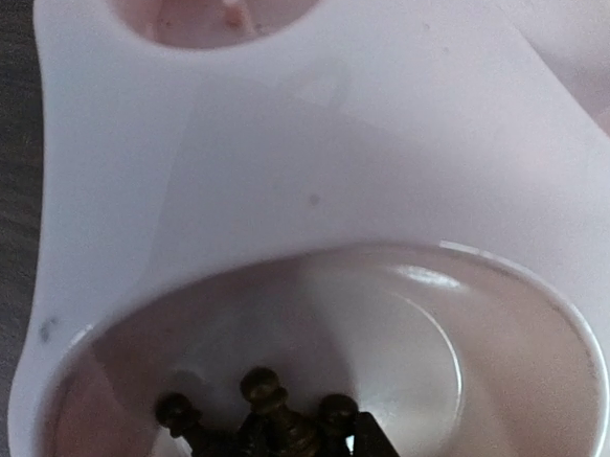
nearer the camera, pixel (154, 204) or pixel (366, 369): Pixel (154, 204)
measured depth of pixel (24, 423): 0.041 m
nearest to cam (pixel (583, 324)|pixel (434, 390)): Pixel (583, 324)
pixel (52, 83) depth (from camera): 0.037 m
